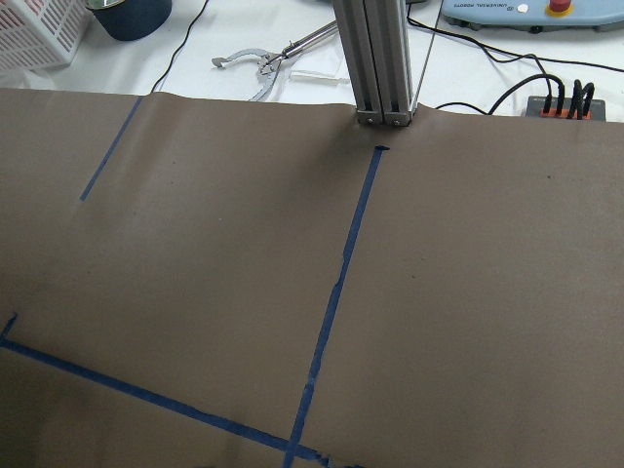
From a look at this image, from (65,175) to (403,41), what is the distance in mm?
517

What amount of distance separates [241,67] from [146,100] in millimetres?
214

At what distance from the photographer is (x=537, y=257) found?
0.434m

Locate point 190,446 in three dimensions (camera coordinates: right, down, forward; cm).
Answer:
(-11.9, 20.7, 43.6)

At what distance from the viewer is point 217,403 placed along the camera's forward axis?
449 mm

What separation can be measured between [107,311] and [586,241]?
0.522 m

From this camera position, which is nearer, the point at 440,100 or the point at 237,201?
the point at 237,201

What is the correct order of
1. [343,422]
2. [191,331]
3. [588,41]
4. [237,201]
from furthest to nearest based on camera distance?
[588,41] → [237,201] → [191,331] → [343,422]

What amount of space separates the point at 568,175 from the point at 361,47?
25.1cm

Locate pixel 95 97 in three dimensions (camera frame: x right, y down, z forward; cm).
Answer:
(-35.6, -22.0, 73.5)

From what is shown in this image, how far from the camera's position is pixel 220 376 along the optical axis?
46.1 centimetres

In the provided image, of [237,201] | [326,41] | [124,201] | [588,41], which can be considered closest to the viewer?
[237,201]

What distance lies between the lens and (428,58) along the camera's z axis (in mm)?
724

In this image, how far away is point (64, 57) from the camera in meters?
0.958

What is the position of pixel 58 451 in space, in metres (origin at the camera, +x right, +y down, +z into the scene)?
(-0.266, 0.229, 0.468)

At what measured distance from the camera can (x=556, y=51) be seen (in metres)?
0.666

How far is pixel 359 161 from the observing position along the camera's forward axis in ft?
1.772

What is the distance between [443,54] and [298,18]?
0.986 ft

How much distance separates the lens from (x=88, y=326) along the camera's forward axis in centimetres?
53.2

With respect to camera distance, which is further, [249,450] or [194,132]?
[194,132]

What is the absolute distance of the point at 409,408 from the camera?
40.2cm

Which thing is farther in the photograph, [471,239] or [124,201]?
[124,201]

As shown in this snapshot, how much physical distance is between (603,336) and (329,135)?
1.193ft
